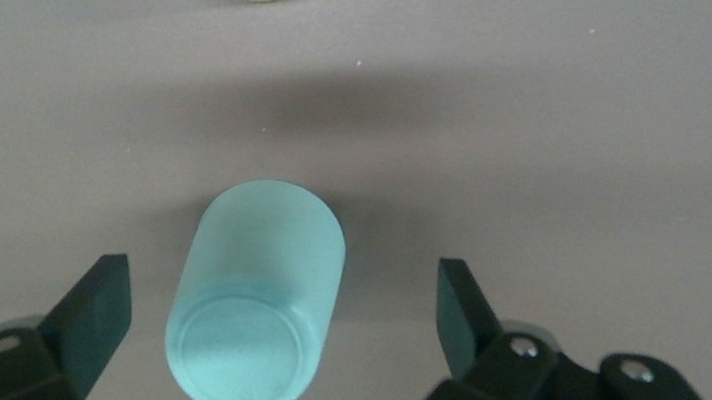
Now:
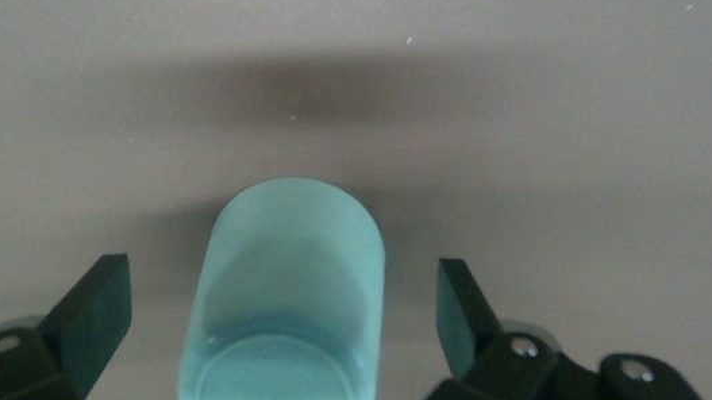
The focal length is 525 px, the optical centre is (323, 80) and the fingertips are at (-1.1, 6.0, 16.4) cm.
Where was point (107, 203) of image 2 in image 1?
[109, 204]
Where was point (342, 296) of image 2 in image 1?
[298, 274]
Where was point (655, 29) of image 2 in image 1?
[566, 49]
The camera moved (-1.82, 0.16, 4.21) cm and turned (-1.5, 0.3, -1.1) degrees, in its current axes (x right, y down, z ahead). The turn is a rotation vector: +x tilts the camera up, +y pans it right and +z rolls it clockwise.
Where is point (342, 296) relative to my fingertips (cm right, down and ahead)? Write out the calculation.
Same point in image 1: (298, 274)
Lens distortion: small
Corrected for the turn = (298, 274) rotated by (1.5, -0.3, 1.1) degrees = (292, 258)
Disparity in x = 292 − 342 = -50 px
Pixels from centre = 292 − 323 = -31 px
Depth = (focal length × move right − pixels from centre × move ahead) / disparity = (525 × (-1.82) − (-31) × 4.21) / (-50) = (-955.5 − (-130.51)) / (-50) = -824.99 / (-50) = 16.5 cm
Right of the camera = (x − centre x) × depth / focal length = (342 − 323) × 16.5 / 525 = 0.6 cm
Down from the camera = (y − centre y) × depth / focal length = (296 − 80) × 16.5 / 525 = 6.8 cm
Offset = (right, down, depth) − fingertips = (0.6, 6.8, 16.5) − (-1.1, 6.0, 16.4) = (1.7, 0.8, 0.1) cm
If I closed now, would that point be between the fingertips? yes
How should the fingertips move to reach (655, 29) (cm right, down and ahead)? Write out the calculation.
Same point in image 1: (566, 49)
Lens distortion: small
Corrected for the turn = (566, 49) rotated by (1.5, -0.3, 1.1) degrees = (564, 40)
Disparity in x = 564 − 655 = -91 px
Pixels from centre = 564 − 323 = 241 px
Depth = (focal length × move right − pixels from centre × move ahead) / disparity = (525 × (-1.82) − 241 × 4.21) / (-91) = (-955.5 − 1014.61) / (-91) = -1970.11 / (-91) = 21.6 cm
Right of the camera = (x − centre x) × depth / focal length = (655 − 323) × 21.6 / 525 = 13.7 cm
Down from the camera = (y − centre y) × depth / focal length = (29 − 80) × 21.6 / 525 = -2.1 cm
Offset = (right, down, depth) − fingertips = (13.7, -2.1, 21.6) − (-1.1, 6.0, 16.4) = (14.8, -8.1, 5.2) cm
If I closed now, would that point be between the fingertips? no
